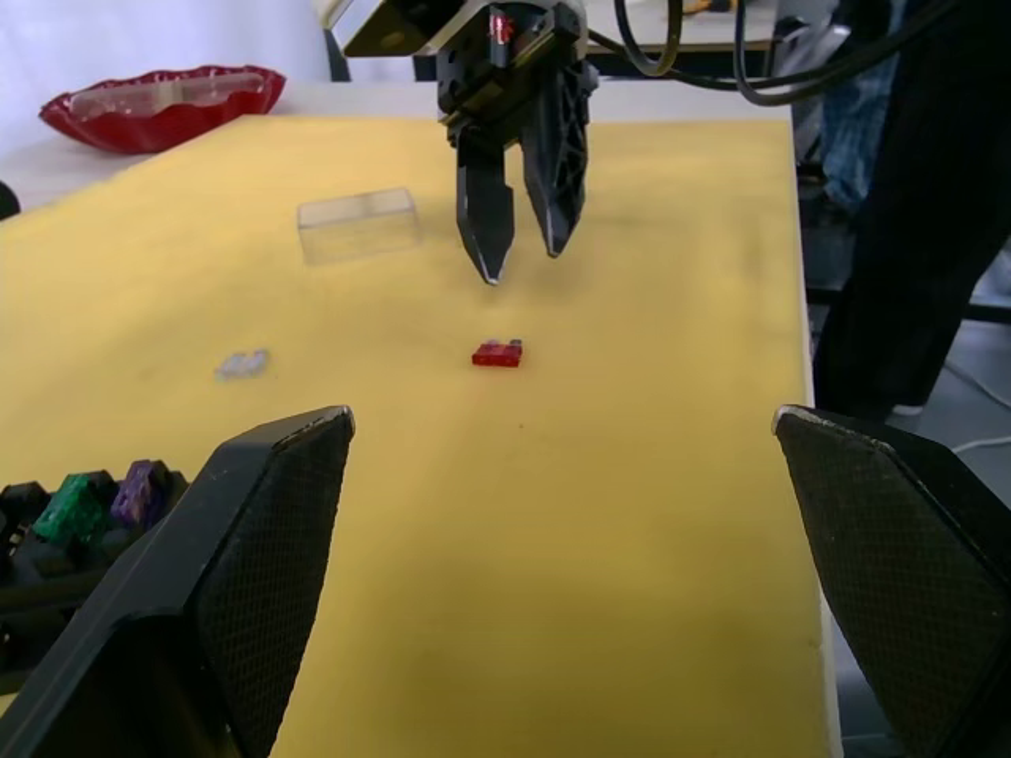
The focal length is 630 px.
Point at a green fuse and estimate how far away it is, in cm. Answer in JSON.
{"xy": [75, 514], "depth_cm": 15.8}
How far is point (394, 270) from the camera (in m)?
0.325
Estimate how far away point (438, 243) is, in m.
0.350
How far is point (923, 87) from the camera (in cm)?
79.5
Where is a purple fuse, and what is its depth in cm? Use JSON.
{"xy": [138, 506], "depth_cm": 15.8}
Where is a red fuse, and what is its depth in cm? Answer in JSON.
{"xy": [493, 354], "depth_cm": 24.8}
